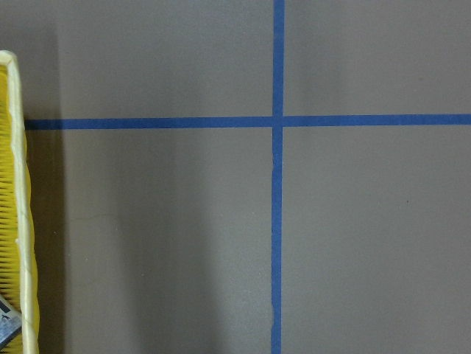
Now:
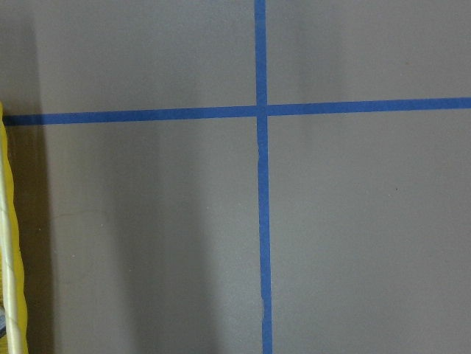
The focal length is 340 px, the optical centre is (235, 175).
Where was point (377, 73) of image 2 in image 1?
[390, 88]
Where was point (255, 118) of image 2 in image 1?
[270, 129]
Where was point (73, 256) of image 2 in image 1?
[86, 259]
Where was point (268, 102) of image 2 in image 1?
[284, 114]
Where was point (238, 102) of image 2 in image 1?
[255, 112]
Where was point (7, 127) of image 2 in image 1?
[27, 131]
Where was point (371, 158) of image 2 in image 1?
[383, 171]
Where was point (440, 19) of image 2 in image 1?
[453, 37]
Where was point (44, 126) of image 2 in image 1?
[62, 131]
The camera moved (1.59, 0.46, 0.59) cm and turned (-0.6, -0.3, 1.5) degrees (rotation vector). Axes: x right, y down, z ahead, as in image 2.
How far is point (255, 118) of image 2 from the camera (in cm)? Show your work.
In image 1: (270, 129)
Lens distortion: small
Corrected for the turn = (270, 129) rotated by (0.6, 0.3, -1.5) degrees = (271, 124)
Shift in x = 271 - 255 = 16 px
Pixels from centre = 271 - 235 = 36 px
Depth = (focal length × move right - pixels from centre × move ahead) / shift = (340 × 1.59 - 36 × 0.59) / 16 = (540.6 - 21.24) / 16 = 519.36 / 16 = 32.5 cm
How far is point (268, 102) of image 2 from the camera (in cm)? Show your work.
In image 1: (284, 114)
Lens distortion: small
Corrected for the turn = (284, 114) rotated by (0.6, 0.3, -1.5) degrees = (284, 109)
Shift in x = 284 - 268 = 16 px
Pixels from centre = 284 - 235 = 49 px
Depth = (focal length × move right - pixels from centre × move ahead) / shift = (340 × 1.59 - 49 × 0.59) / 16 = (540.6 - 28.91) / 16 = 511.69 / 16 = 32.0 cm
